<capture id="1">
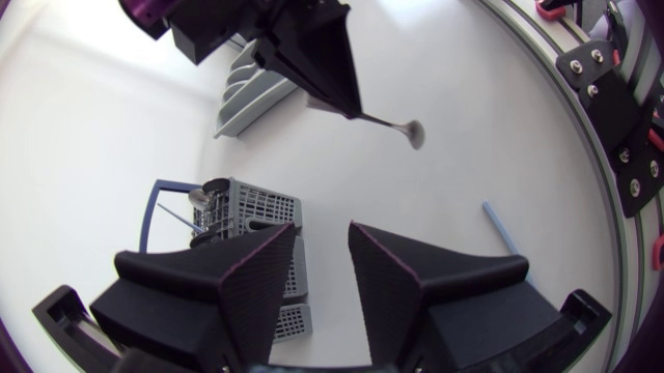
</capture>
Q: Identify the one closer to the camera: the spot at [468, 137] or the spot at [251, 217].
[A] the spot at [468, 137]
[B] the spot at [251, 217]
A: A
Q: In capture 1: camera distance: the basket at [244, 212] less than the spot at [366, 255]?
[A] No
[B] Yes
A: A
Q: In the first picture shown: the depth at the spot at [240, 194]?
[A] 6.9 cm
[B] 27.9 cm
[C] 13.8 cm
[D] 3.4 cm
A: B
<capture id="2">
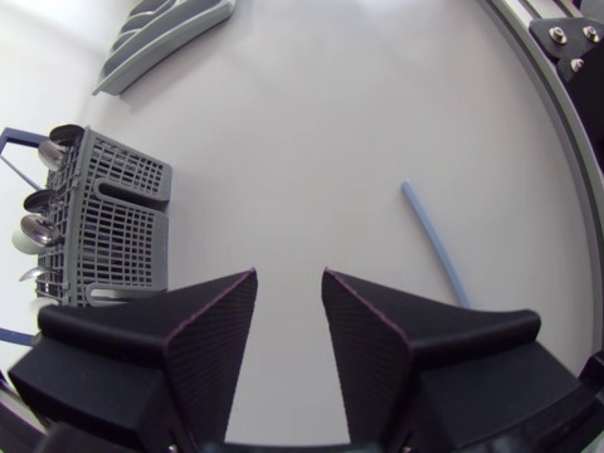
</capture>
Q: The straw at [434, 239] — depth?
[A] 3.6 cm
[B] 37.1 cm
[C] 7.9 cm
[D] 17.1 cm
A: D
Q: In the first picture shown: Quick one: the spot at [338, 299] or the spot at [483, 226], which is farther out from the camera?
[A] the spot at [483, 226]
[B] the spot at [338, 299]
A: B
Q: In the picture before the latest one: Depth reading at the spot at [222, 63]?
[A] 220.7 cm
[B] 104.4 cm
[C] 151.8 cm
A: B
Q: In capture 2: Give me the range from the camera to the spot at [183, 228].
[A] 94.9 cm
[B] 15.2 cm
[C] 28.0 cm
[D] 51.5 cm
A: C
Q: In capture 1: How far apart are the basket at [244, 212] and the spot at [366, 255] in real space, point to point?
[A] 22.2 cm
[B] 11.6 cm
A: A
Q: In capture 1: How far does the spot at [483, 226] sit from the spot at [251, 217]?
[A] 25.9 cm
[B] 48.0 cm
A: A
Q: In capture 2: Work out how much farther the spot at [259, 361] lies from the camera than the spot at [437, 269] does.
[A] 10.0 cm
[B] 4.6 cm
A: B
